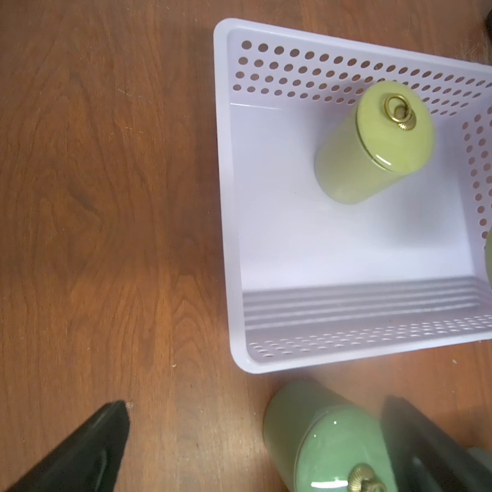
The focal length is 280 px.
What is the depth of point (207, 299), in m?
0.265
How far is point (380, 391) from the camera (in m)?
0.295
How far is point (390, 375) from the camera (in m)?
0.300
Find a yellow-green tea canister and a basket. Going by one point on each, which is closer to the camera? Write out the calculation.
Yellow-green tea canister: at (379, 146), depth ≈ 23.4 cm
Basket: at (360, 281), depth ≈ 30.6 cm
Compare the depths: 23.4 < 30.6
Closer to the camera: yellow-green tea canister
